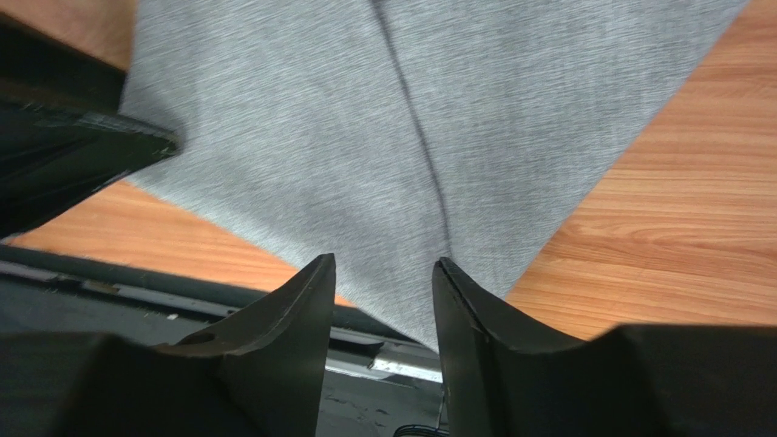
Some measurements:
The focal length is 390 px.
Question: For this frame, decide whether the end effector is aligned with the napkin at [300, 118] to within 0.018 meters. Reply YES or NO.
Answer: NO.

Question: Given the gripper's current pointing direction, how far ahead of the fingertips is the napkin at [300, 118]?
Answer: The approach-axis offset between the TCP and the napkin at [300, 118] is 0.073 meters.

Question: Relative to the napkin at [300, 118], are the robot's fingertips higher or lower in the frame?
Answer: In the frame, the robot's fingertips appear lower than the napkin at [300, 118].

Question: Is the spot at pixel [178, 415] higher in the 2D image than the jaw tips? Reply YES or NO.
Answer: NO.

